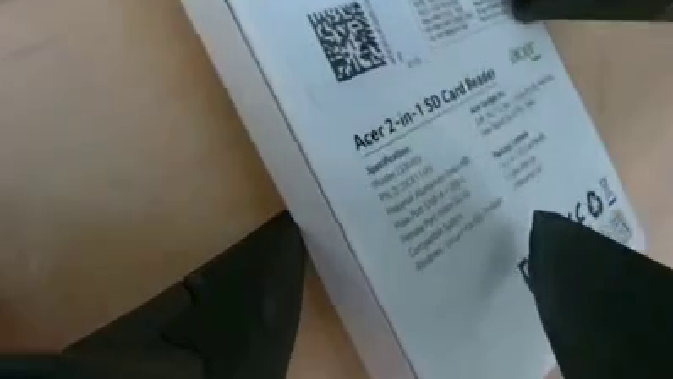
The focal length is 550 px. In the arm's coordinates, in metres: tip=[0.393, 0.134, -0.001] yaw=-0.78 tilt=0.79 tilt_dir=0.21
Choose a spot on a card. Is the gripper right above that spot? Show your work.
Card: at (413, 117)
Spot straight below the gripper: (429, 238)
Error right in the picture ≈ -0.006 m
Error up in the picture ≈ 0.023 m
Picture right, in the arm's axes = (cos(yaw), sin(yaw)) = (cos(-0.78), sin(-0.78)) = (0.711, -0.703)
Picture up, in the arm's axes = (-sin(yaw), cos(yaw)) = (0.703, 0.711)
Move = error right · picture right + error up · picture up = -0.006 · (0.711, -0.703) + 0.023 · (0.703, 0.711) = (0.012, 0.021) m
Target = tip + move = (0.393, 0.134) + (0.012, 0.021) = (0.405, 0.155) m
Length of the move = √(0.012² + 0.021²) = 0.024 m
Lined up (within 0.02 m)? 0.024 ≥ 0.02, so no
